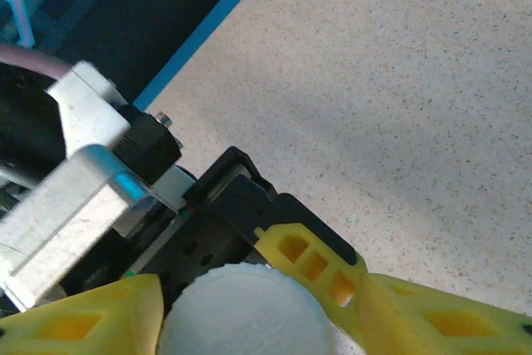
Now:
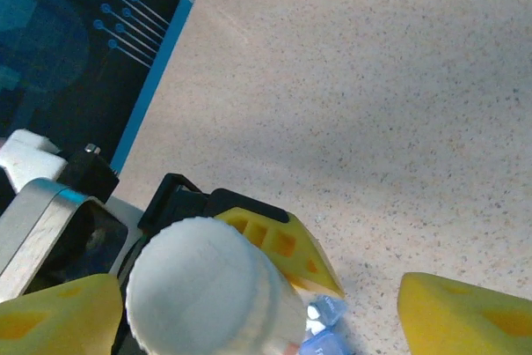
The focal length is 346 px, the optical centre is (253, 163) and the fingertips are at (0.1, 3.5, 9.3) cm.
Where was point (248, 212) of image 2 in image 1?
[311, 235]
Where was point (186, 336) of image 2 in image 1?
out of view
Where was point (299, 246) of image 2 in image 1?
[355, 297]
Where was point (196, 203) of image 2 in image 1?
[256, 200]
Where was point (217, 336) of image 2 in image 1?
out of view
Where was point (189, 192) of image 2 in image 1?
[251, 182]
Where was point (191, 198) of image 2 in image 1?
[252, 192]
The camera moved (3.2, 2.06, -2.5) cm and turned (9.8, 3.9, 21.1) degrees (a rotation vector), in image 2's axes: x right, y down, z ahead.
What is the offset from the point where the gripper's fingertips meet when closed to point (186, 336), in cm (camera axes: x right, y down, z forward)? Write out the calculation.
Same point in image 1: out of view, so can't triangulate
Estimated depth ~ 8.6 cm
Right of the camera = (x - centre x) * depth / focal length = (186 - 253) * 8.6 / 346 = -1.7 cm
Down from the camera = (y - centre y) * depth / focal length = (336 - 163) * 8.6 / 346 = 4.3 cm
From the fingertips = (right, down, depth) - fingertips = (-1.7, 4.3, 8.6) - (0.1, 3.5, 9.3) = (-1.8, 0.8, -0.7) cm
Between the fingers? yes
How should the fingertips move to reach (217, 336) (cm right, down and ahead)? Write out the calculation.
Same point in image 1: out of view, so can't triangulate
Estimated depth ~ 8.5 cm
Right of the camera = (x - centre x) * depth / focal length = (217 - 253) * 8.5 / 346 = -0.9 cm
Down from the camera = (y - centre y) * depth / focal length = (336 - 163) * 8.5 / 346 = 4.2 cm
From the fingertips = (right, down, depth) - fingertips = (-0.9, 4.2, 8.5) - (0.1, 3.5, 9.3) = (-1.0, 0.7, -0.8) cm
Between the fingers? yes
